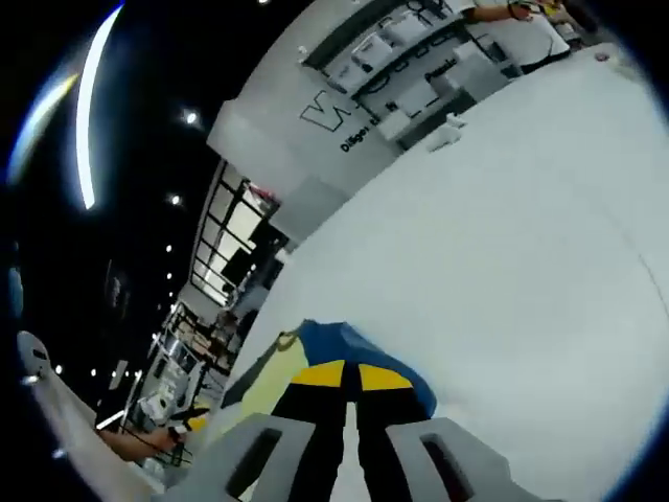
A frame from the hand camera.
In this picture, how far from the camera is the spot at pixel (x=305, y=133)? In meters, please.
2.321 m
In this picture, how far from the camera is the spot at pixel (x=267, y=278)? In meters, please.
2.459 m
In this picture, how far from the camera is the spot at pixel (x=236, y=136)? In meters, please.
2.267 m
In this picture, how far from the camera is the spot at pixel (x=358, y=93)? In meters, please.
1.614 m
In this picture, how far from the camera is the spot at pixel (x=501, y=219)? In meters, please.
0.241 m
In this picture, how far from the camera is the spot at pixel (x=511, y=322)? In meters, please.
0.160 m
